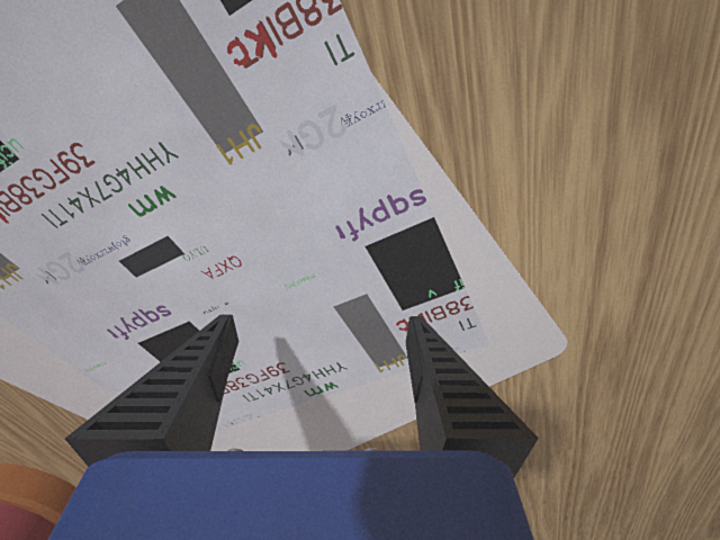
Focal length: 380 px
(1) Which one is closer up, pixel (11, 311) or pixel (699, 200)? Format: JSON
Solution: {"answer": "pixel (699, 200)"}
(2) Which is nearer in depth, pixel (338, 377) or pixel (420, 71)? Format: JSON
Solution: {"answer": "pixel (420, 71)"}
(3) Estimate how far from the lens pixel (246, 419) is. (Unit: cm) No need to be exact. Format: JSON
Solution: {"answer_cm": 24}
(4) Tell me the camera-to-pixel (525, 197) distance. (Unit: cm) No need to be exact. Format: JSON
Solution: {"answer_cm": 15}
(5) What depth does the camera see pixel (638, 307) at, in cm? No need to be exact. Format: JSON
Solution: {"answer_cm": 18}
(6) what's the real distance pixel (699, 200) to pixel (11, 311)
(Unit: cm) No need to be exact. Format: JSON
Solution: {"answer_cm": 31}
